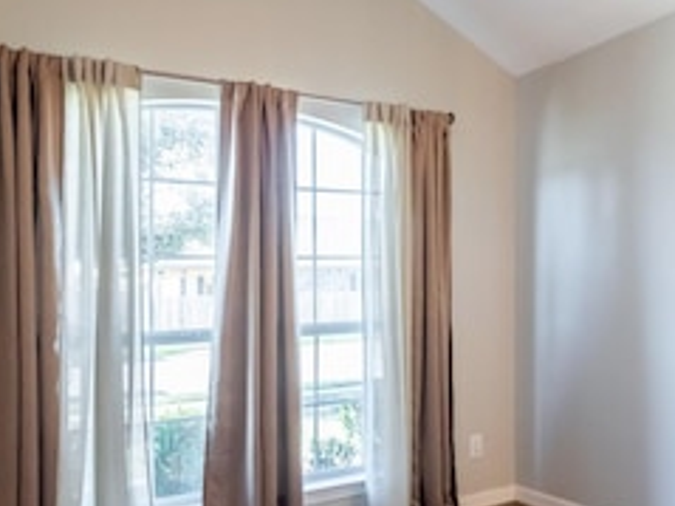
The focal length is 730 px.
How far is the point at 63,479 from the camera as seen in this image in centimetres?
294

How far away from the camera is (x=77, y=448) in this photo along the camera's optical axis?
2964 millimetres

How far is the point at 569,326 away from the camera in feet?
12.1

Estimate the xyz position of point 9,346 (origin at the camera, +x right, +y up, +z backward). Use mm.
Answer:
(-1118, -341, -2848)

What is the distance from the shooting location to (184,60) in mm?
3275

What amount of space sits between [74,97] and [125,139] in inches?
8.9

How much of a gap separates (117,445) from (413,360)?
1.36 metres

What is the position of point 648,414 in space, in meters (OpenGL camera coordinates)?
(1.48, -0.76, -3.20)

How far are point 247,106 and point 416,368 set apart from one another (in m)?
1.46

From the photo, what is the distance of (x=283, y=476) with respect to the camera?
10.7 feet

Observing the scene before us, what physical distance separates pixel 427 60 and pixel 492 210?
0.87 meters

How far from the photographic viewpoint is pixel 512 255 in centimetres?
403

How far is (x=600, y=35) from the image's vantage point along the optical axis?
11.3 ft

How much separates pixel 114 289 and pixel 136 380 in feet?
1.23

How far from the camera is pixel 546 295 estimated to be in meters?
3.82

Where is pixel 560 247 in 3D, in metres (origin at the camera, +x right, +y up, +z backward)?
(1.21, 0.03, -3.74)

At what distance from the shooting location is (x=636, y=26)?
328cm

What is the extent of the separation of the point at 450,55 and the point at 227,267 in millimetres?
1687
